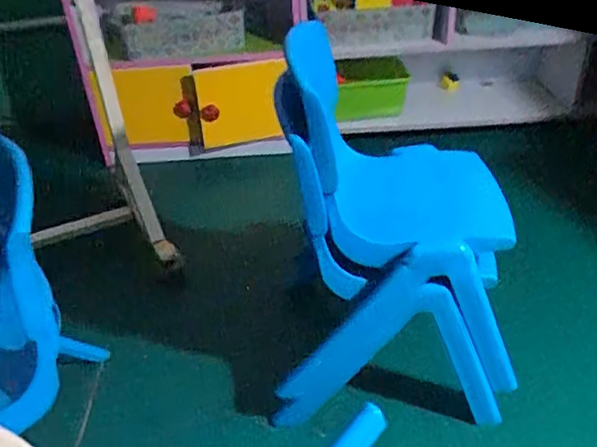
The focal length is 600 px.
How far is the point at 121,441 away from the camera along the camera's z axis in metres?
1.162

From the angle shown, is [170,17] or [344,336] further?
[170,17]

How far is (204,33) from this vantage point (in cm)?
133.3

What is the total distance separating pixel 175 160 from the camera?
5.610 ft

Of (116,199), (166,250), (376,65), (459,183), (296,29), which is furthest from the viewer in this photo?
(376,65)

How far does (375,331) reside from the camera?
833mm

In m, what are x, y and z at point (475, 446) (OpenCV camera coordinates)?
(0.260, 0.329, 0.879)

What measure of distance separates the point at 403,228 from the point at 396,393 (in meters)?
0.290

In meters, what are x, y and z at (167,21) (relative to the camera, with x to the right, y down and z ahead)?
(-0.246, -0.380, 1.124)

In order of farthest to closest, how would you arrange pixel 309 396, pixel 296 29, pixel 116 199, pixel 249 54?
1. pixel 249 54
2. pixel 116 199
3. pixel 309 396
4. pixel 296 29

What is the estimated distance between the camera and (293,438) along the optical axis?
1.015 m

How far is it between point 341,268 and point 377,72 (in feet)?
3.564

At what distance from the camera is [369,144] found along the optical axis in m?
1.672

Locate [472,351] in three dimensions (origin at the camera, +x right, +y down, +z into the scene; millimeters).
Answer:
(249, 183, 854)

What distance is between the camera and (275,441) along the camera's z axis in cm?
102.8

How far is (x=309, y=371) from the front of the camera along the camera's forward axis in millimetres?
878

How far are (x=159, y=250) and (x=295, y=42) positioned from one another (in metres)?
0.632

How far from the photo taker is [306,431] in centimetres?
100.3

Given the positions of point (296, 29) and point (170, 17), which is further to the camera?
point (170, 17)

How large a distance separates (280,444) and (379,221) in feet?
1.387

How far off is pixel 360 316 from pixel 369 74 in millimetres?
1130

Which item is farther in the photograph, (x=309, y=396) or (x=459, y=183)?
(x=459, y=183)

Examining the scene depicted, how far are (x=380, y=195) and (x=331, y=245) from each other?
210 millimetres
